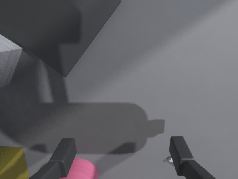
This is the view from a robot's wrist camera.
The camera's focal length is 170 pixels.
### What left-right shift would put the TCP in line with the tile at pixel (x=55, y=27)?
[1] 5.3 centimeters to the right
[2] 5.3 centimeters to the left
2

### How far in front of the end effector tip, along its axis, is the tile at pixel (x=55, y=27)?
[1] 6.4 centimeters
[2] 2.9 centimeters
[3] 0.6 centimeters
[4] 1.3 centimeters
2

